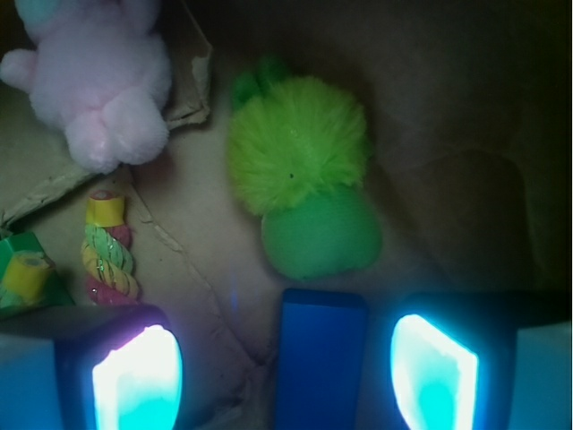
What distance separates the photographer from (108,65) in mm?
86

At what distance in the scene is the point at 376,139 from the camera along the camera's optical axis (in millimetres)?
111

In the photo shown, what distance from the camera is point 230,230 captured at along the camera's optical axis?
0.417 ft

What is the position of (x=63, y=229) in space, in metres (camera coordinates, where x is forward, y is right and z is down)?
(0.118, -0.087, 0.005)

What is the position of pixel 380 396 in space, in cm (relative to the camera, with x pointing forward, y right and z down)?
(12.6, 4.8, 7.9)

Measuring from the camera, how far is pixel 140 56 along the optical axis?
9.0 cm

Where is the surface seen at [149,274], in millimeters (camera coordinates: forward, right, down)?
(124, -52, 24)

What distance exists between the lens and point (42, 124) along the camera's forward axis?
0.381ft

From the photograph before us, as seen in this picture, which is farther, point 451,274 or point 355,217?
point 451,274

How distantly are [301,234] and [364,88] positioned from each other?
5.8 centimetres

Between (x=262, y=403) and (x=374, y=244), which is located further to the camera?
(x=262, y=403)

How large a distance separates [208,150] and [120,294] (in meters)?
0.07

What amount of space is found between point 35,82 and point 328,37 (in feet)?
0.33

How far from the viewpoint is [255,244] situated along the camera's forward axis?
0.13m

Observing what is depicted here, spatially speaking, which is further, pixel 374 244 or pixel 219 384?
pixel 219 384

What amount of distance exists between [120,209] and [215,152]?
0.144 ft

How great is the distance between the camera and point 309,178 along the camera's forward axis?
0.09m

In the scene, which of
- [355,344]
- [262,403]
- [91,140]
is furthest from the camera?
[262,403]

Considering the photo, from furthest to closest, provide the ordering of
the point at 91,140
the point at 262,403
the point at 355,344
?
1. the point at 262,403
2. the point at 355,344
3. the point at 91,140

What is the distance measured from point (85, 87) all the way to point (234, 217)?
70 millimetres

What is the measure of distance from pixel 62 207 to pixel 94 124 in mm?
52

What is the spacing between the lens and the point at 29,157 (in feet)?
0.38

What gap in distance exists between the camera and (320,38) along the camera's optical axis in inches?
4.11
